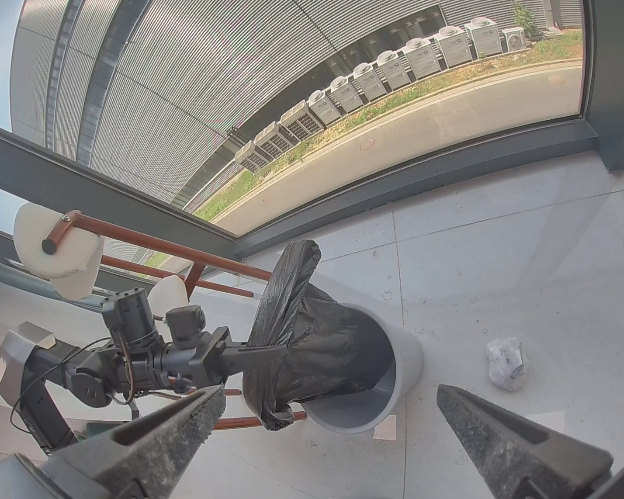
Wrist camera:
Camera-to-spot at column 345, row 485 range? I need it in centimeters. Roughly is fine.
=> Around 42 cm.
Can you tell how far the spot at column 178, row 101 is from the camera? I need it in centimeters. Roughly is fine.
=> That's 49 cm.
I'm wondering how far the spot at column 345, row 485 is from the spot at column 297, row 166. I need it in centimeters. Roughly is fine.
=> I'd say 96 cm.
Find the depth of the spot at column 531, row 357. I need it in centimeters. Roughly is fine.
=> I'd say 31 cm.
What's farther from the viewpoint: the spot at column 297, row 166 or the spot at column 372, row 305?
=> The spot at column 297, row 166 is more distant.
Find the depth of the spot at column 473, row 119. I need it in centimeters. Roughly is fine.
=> 46 cm, roughly.
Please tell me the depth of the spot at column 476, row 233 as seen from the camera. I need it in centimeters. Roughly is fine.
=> Depth: 48 cm.
